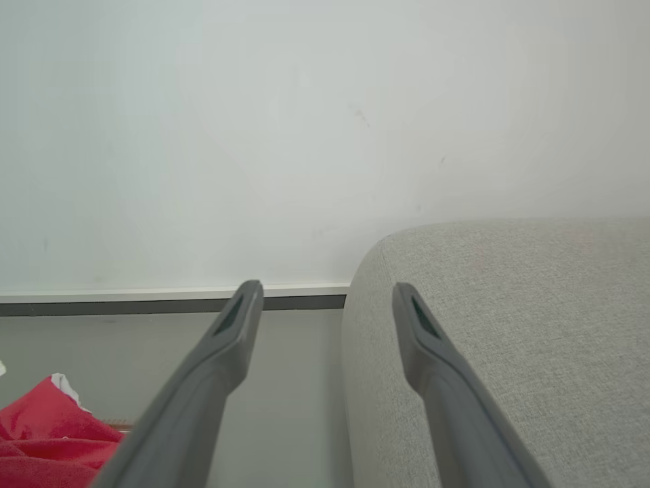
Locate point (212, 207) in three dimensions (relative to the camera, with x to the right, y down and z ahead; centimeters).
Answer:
(-21.9, -7.0, 65.2)

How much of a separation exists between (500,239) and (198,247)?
1.864 feet

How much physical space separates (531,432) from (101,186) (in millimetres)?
729

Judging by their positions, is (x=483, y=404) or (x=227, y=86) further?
(x=227, y=86)

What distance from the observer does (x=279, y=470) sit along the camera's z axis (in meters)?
0.47

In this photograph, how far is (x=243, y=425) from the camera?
53.6cm

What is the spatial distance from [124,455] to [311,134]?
58.0 cm

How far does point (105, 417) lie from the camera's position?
54.6 centimetres

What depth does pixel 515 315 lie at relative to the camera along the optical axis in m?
0.25

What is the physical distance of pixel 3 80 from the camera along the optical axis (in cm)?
52.8

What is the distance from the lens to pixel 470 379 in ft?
0.23

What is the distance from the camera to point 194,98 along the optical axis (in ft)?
1.82

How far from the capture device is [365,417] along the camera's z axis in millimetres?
287

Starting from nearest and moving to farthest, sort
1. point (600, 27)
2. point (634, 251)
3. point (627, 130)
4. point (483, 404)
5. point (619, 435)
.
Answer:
point (483, 404) → point (619, 435) → point (634, 251) → point (600, 27) → point (627, 130)

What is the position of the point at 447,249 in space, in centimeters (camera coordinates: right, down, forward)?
(12.9, 0.5, 35.0)

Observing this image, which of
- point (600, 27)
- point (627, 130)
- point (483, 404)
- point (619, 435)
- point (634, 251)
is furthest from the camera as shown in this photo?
point (627, 130)

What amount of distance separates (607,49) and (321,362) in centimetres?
73.3

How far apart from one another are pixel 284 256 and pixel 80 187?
1.312ft

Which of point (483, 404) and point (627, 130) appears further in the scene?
point (627, 130)

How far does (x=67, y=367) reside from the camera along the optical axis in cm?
63.7

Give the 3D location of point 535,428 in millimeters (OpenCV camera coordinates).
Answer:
(125, 109, 183)

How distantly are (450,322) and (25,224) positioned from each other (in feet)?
2.66
